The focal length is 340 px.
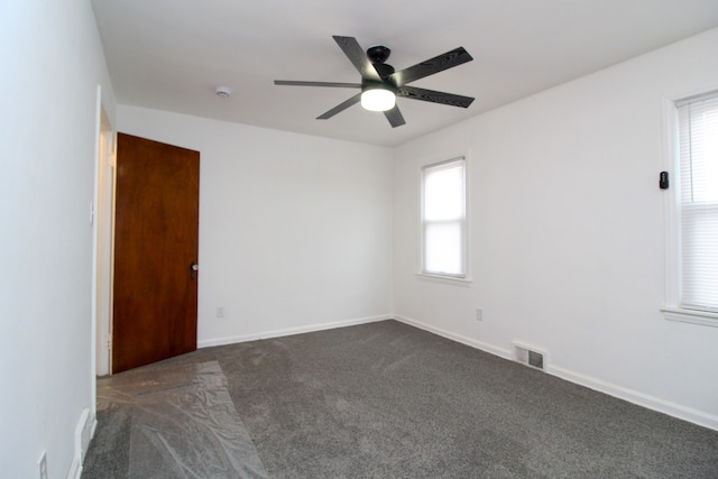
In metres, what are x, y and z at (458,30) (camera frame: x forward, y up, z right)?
(2.26, 1.37, 0.65)

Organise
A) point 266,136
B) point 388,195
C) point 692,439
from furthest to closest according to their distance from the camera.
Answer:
point 388,195 → point 266,136 → point 692,439

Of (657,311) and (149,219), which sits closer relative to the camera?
(657,311)

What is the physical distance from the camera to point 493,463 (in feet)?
6.17

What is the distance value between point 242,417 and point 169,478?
60 cm

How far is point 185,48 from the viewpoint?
248cm

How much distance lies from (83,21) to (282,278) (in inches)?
120

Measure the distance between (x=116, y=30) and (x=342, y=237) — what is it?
3197 millimetres

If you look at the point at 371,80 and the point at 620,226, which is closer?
the point at 371,80

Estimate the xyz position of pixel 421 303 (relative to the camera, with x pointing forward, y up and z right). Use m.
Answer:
(4.66, -0.87, 0.84)

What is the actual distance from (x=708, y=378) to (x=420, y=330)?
2.75 metres

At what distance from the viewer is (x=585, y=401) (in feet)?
8.54

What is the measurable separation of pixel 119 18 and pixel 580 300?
13.0ft

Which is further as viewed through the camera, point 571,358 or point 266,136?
point 266,136

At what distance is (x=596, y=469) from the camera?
184cm

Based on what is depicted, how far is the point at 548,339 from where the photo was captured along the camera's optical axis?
3158 millimetres

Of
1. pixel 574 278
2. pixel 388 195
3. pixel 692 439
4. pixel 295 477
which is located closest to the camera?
pixel 295 477

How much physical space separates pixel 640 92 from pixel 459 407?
270 centimetres

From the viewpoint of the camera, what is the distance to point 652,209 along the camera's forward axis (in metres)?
2.51

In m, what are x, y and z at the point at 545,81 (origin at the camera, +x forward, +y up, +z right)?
(2.98, 1.37, 1.62)

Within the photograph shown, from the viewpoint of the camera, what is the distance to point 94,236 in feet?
7.31

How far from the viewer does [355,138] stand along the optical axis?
472 centimetres

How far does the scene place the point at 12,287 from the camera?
99cm
